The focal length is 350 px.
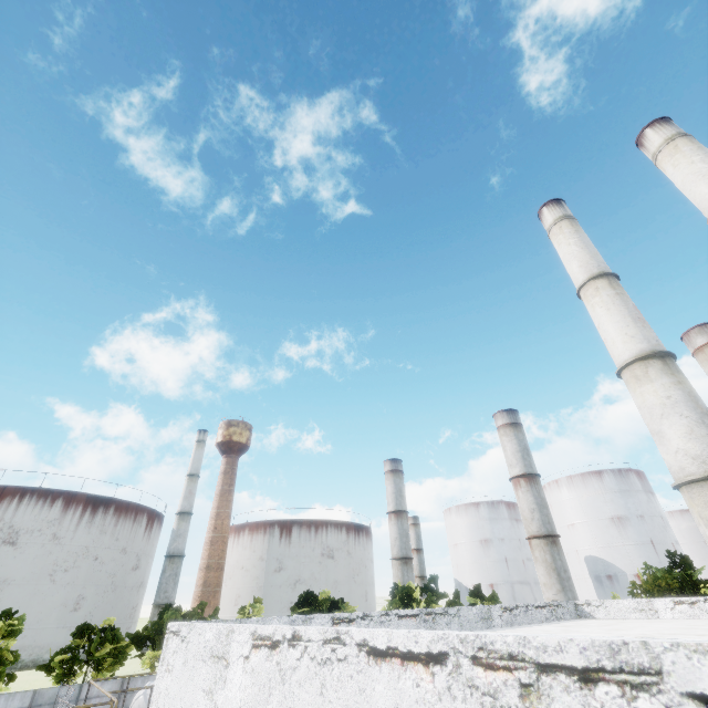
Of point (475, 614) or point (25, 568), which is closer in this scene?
point (475, 614)

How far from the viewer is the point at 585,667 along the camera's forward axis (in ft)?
6.79

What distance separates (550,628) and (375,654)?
502 inches

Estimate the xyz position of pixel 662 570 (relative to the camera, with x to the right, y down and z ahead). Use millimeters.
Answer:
(17039, 11961, 19578)

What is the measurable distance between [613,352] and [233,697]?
2305 cm

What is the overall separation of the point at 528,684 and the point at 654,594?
83.0 ft

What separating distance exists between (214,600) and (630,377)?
2824 inches

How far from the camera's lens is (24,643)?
6556 cm

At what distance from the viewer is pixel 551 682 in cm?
217

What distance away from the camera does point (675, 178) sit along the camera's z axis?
21.1m

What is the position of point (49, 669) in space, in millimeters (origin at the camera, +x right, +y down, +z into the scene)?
(-25586, 26515, 29719)

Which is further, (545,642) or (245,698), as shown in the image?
(245,698)

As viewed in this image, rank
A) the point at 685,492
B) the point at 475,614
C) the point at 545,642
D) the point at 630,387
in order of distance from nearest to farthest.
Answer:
the point at 545,642
the point at 475,614
the point at 685,492
the point at 630,387

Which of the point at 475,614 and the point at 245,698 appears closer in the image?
the point at 245,698

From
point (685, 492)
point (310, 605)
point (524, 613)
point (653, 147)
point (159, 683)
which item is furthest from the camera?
point (310, 605)

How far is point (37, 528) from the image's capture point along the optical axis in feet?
241

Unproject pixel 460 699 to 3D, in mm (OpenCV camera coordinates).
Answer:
(765, 2478, 2537)

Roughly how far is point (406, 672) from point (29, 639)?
102m

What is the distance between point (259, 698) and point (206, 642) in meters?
2.14

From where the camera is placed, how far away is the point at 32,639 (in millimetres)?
66438

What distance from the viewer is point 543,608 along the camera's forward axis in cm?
1528

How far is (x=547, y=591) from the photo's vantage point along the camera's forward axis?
60.0 m

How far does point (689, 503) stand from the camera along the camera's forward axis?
15781mm
